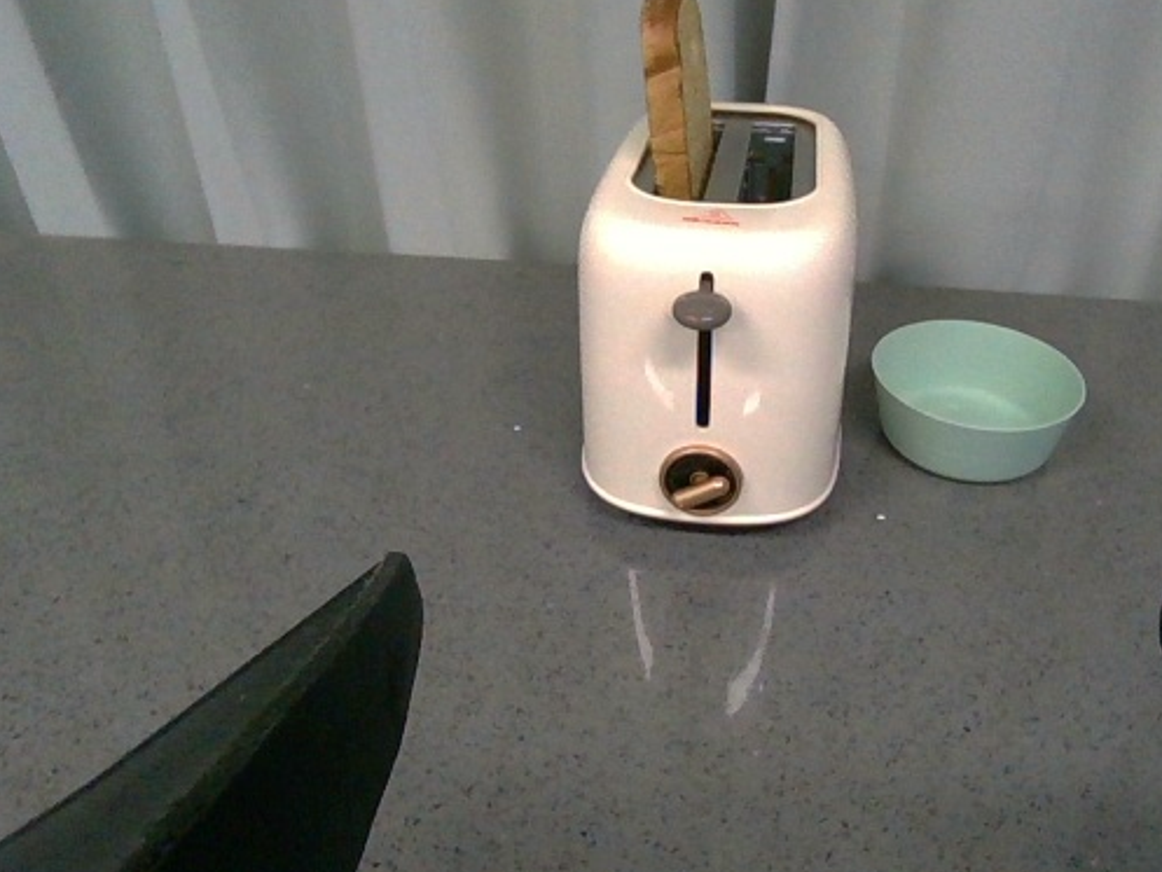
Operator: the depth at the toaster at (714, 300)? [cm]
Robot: around 38 cm
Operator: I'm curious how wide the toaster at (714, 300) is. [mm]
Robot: around 121 mm
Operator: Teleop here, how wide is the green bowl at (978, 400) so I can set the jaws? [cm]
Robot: around 11 cm
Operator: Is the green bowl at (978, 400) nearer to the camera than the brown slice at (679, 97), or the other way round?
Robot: the brown slice
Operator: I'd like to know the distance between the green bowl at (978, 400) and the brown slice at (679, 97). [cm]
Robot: around 28 cm
